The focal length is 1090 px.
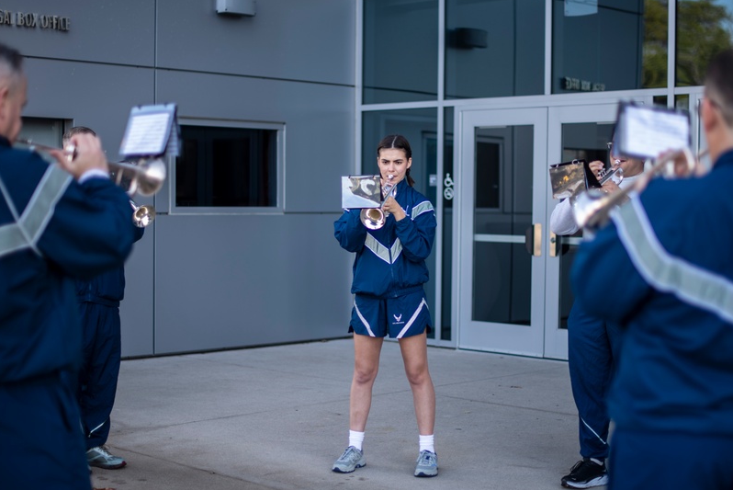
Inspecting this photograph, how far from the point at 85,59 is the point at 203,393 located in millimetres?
3277

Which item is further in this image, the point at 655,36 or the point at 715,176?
the point at 655,36

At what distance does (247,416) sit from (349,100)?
5.13 meters

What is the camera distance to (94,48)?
9.73 m

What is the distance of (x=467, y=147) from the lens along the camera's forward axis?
35.2 ft

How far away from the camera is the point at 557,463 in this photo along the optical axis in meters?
6.17

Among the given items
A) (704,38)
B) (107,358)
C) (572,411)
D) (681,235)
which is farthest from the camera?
(704,38)

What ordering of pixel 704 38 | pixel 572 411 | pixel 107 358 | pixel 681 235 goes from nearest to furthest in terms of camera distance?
pixel 681 235 < pixel 107 358 < pixel 572 411 < pixel 704 38

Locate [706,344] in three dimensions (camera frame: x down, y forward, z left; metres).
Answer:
(0.23, 2.46, -0.77)

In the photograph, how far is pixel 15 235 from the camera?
282 centimetres

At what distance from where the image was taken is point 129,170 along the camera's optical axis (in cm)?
304

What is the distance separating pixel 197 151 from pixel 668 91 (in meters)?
4.39

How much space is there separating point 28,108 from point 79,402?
13.6ft

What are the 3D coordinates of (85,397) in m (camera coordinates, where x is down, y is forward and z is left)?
(0.82, 5.94, 1.51)

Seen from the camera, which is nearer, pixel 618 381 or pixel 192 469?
pixel 618 381

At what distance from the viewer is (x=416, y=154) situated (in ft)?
36.7

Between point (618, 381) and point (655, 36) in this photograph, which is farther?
point (655, 36)

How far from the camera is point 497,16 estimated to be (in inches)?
418

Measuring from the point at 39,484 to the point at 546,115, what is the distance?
26.0ft

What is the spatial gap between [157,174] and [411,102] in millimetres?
8441

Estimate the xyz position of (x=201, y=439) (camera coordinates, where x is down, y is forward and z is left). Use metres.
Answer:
(1.21, 6.81, 1.02)

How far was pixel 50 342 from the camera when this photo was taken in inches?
113

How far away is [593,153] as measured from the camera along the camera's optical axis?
9.88 metres
